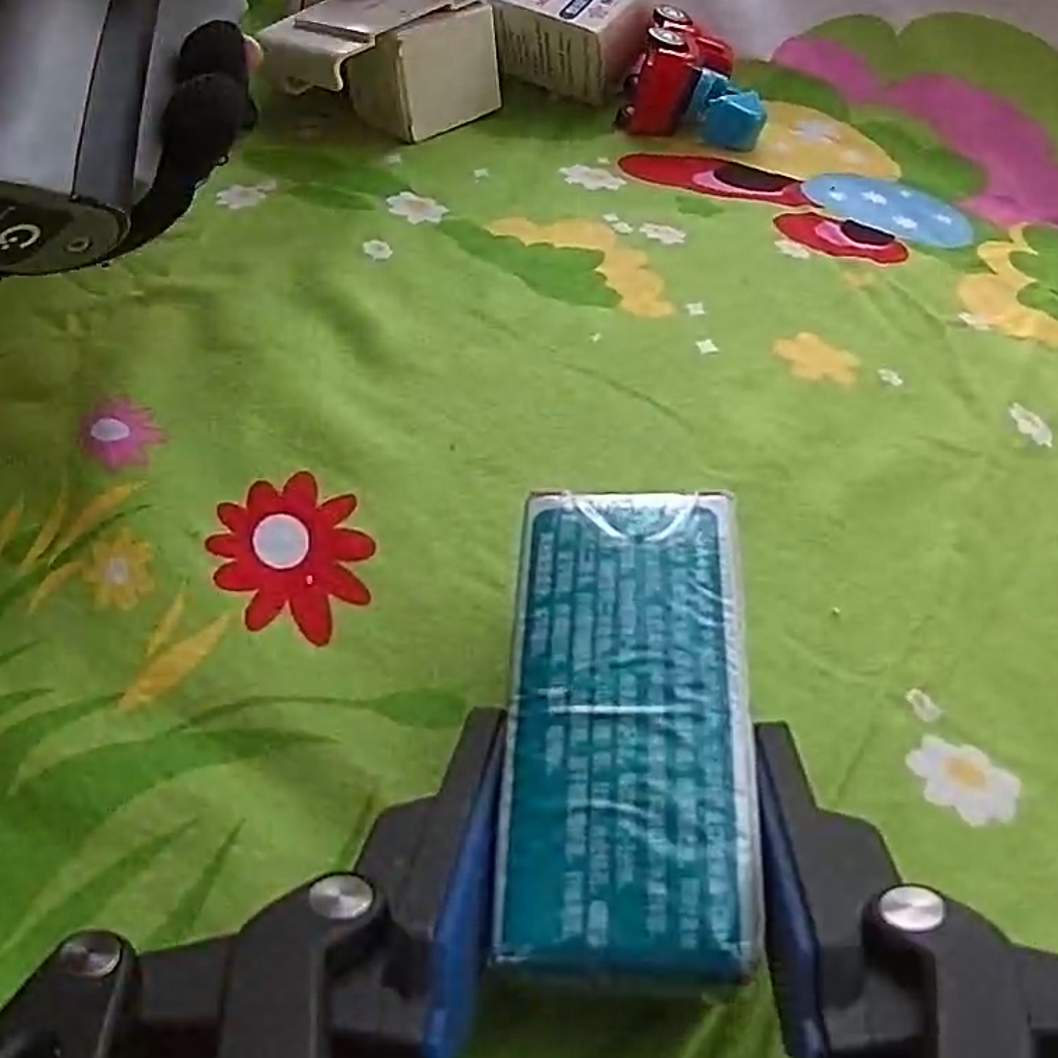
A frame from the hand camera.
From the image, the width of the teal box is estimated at 1.2 in.
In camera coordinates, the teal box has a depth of 3.7 in.
